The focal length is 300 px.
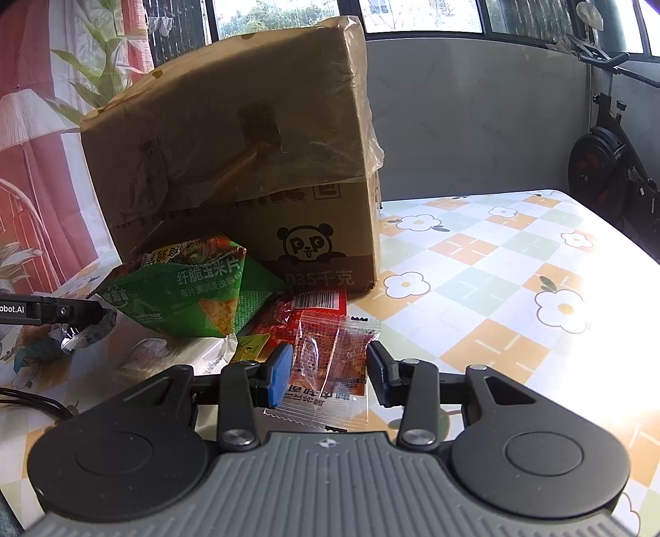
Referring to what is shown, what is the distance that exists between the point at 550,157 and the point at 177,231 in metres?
1.821

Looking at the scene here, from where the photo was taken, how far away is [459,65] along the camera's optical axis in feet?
3.743

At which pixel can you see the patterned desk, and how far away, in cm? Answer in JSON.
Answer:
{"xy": [487, 264], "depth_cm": 26.3}

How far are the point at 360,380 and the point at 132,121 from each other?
10.80 inches

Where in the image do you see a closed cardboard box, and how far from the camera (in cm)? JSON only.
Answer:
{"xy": [248, 165], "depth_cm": 21.8}

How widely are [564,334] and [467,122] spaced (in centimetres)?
146.4

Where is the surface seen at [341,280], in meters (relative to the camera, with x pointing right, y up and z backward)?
(0.012, -0.006, -0.258)

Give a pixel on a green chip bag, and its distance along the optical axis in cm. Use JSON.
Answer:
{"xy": [194, 293], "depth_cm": 18.2}

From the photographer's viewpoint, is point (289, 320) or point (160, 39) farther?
point (160, 39)

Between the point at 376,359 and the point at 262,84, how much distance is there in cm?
19.0

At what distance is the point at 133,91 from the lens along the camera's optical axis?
0.197 metres

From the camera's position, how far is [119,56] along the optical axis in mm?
535

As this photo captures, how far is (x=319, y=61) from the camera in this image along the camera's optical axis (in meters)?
0.171

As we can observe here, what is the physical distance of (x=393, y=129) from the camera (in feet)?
4.409

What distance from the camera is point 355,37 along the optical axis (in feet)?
0.589

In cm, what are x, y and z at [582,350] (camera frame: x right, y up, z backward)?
(17.1, -5.2, -14.8)

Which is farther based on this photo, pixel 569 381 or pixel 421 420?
pixel 569 381

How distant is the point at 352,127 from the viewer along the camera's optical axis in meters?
0.193

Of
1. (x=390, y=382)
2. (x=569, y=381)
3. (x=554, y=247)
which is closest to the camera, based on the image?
(x=390, y=382)

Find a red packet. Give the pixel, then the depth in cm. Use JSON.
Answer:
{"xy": [305, 306], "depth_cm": 23.6}

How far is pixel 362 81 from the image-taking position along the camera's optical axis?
0.705ft
